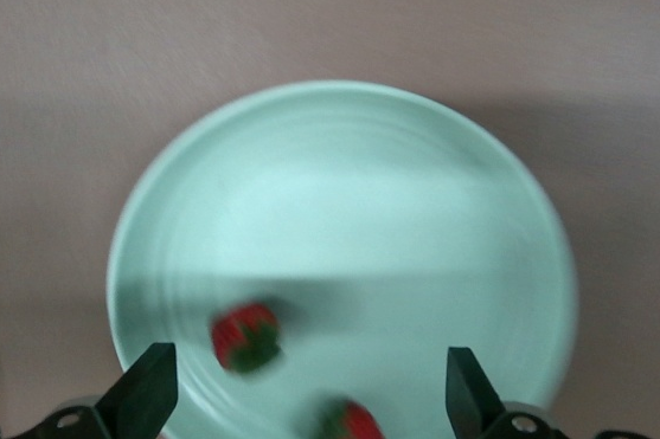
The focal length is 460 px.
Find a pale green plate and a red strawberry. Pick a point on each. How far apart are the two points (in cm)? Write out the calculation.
Pale green plate: pixel (354, 205), depth ≈ 21.0 cm
Red strawberry: pixel (244, 335), depth ≈ 20.7 cm
Gap in the image plane ≈ 7.7 cm
Depth gap = 21.0 − 20.7 = 0.3 cm
Straight-line distance = √(gap in the image plane² + depth gap²) = √(7.7² + 0.3²) = 7.7 cm
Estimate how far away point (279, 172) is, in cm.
20.6
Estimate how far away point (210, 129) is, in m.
0.18
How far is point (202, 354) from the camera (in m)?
0.22
